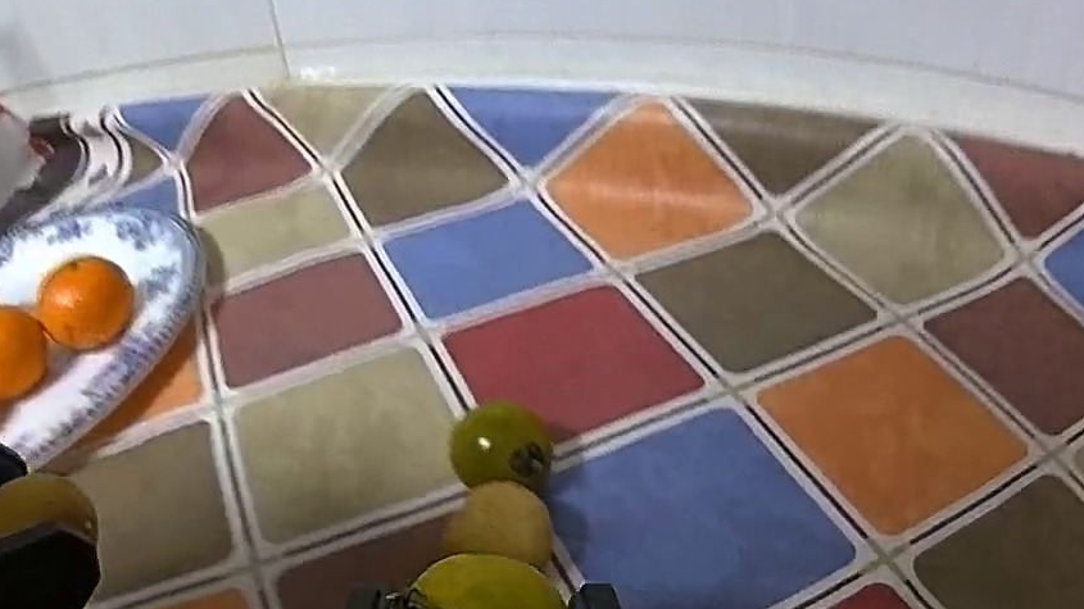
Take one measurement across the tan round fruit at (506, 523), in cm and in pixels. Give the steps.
Real size ~ 2.5 cm
Opposite edges: (453, 514), (553, 531)
Apparent size = sqrt((553 - 453)**2 + (531 - 514)**2) = 101 px
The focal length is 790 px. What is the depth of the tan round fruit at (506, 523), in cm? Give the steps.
Distance from the camera = focal length * real size / apparent size = 790 * 2.5 / 101 = 19.6 cm
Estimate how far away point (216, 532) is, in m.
0.224
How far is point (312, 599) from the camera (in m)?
0.204
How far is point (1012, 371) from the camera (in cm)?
22.6
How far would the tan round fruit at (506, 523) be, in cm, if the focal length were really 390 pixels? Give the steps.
Distance from the camera = focal length * real size / apparent size = 390 * 2.5 / 101 = 9.7 cm
